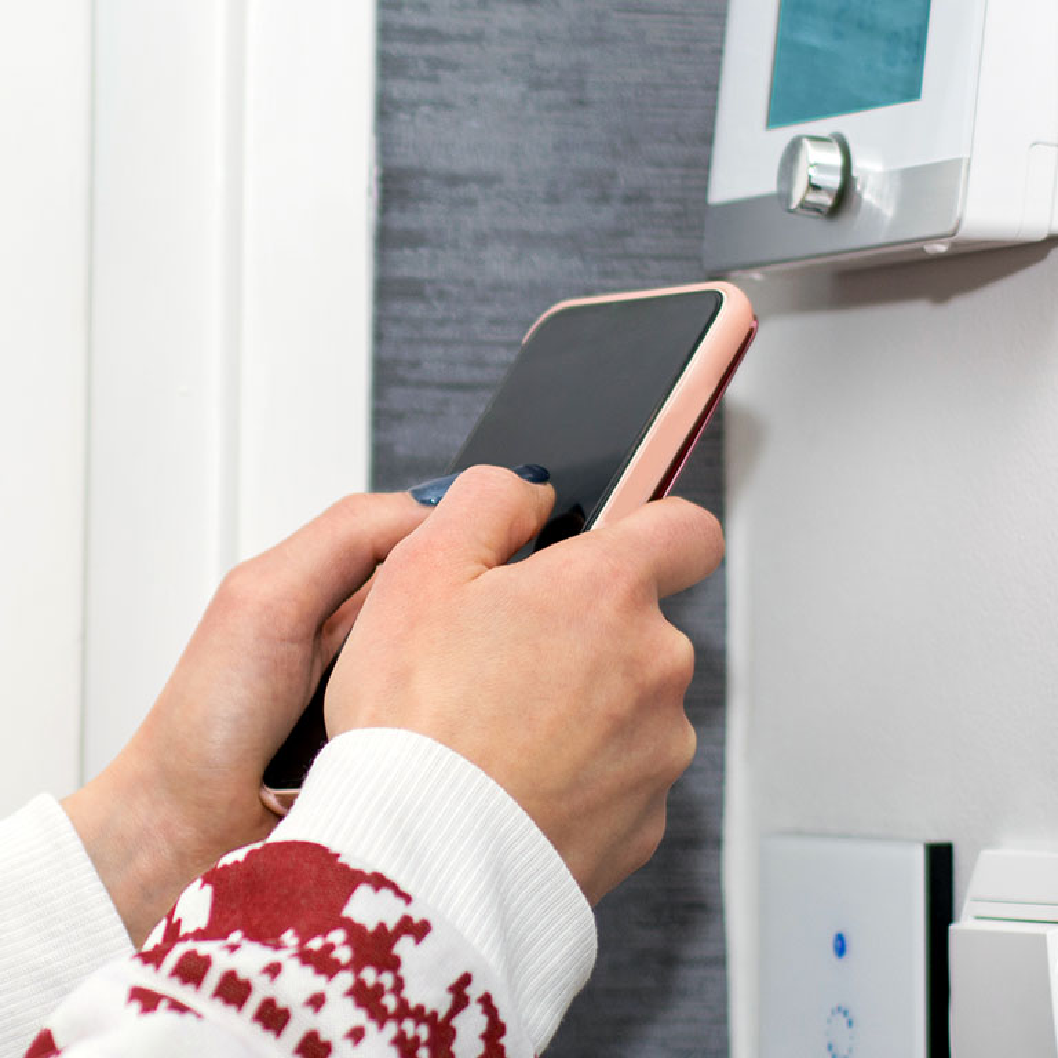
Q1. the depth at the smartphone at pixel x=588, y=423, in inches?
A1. I'd say 16.8 in.

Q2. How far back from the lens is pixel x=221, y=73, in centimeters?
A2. Looks like 49.5 cm.

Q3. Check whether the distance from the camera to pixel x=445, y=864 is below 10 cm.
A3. no

